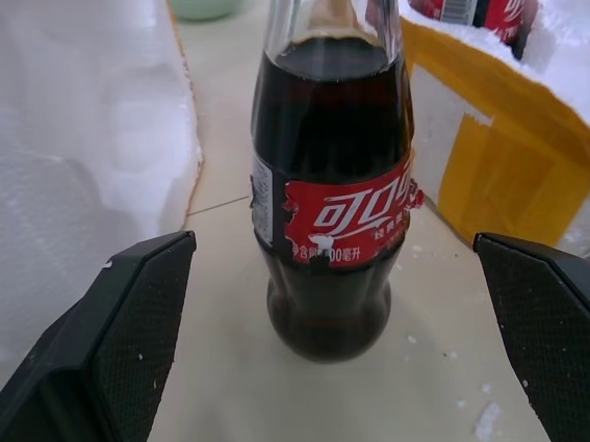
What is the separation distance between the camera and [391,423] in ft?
0.56

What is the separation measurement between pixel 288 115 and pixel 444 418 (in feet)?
0.46

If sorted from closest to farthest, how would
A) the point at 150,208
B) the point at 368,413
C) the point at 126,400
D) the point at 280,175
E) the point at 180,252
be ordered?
the point at 126,400, the point at 180,252, the point at 280,175, the point at 368,413, the point at 150,208

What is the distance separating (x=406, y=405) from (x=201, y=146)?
0.722 feet

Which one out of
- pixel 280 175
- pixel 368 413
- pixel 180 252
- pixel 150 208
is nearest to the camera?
pixel 180 252

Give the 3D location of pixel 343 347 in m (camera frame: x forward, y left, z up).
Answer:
(0.188, -0.022, -0.058)

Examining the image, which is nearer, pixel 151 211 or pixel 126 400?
pixel 126 400

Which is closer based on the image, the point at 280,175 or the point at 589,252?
the point at 280,175

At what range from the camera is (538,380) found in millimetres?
77

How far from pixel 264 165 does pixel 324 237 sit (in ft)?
0.10

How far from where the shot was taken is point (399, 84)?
115 millimetres

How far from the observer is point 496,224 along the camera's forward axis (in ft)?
0.67

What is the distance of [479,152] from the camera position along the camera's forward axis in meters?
0.19

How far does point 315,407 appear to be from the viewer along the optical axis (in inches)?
6.97

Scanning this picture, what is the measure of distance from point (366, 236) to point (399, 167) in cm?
2.4

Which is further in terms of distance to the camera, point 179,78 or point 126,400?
point 179,78

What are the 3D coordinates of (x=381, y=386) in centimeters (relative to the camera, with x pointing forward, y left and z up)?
(18.2, -3.8, -7.3)

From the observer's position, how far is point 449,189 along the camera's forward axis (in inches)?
8.91

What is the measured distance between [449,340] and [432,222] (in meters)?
0.08

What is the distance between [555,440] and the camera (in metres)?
0.07

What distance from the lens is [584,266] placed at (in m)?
0.07

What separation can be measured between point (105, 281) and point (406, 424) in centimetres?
14.7

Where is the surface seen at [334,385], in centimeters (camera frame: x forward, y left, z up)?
(18.3, -1.8, -7.3)
